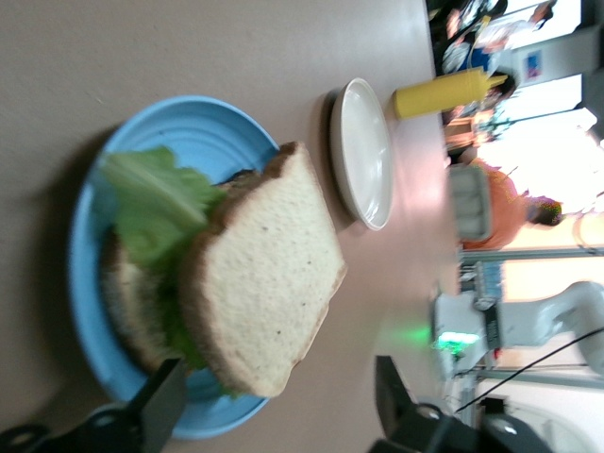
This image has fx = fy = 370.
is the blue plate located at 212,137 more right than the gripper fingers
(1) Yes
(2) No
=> (2) No
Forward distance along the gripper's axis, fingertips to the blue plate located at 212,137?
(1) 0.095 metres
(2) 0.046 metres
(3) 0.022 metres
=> (1) 0.095 metres
